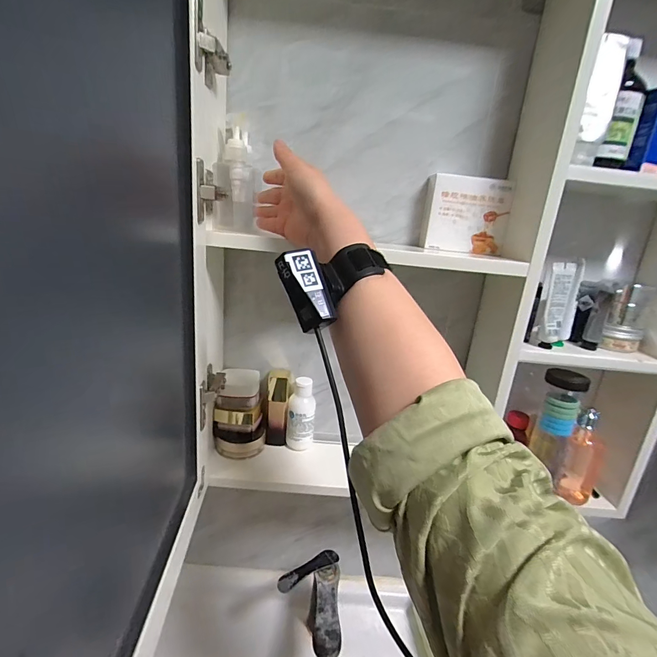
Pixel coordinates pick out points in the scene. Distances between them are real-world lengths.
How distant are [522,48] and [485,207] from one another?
20.1 centimetres

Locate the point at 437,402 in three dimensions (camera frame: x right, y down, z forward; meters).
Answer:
(0.073, 0.050, 0.250)

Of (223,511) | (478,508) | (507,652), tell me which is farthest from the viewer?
(223,511)

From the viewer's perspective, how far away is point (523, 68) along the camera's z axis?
0.48 metres

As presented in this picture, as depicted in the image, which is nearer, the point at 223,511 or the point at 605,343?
the point at 605,343

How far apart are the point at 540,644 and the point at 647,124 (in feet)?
1.84

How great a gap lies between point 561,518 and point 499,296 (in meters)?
0.35

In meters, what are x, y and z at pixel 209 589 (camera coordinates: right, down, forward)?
(-0.224, 0.491, 0.696)

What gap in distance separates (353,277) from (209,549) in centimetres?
65.8

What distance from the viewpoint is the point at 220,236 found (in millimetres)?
429

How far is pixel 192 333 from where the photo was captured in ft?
1.32

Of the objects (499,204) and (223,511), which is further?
(223,511)

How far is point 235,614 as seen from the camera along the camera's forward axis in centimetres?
69.1

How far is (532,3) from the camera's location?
456mm

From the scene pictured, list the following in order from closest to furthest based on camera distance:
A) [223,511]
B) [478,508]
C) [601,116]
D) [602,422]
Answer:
1. [478,508]
2. [601,116]
3. [602,422]
4. [223,511]

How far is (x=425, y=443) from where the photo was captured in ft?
0.78

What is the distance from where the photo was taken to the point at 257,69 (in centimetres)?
47.8

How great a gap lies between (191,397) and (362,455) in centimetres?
24.0

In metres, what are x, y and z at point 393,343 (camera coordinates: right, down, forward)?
(0.049, 0.011, 0.282)

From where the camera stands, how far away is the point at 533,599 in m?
0.17

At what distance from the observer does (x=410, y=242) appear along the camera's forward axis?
540 mm

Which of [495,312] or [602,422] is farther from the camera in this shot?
[602,422]

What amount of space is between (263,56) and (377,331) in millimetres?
413
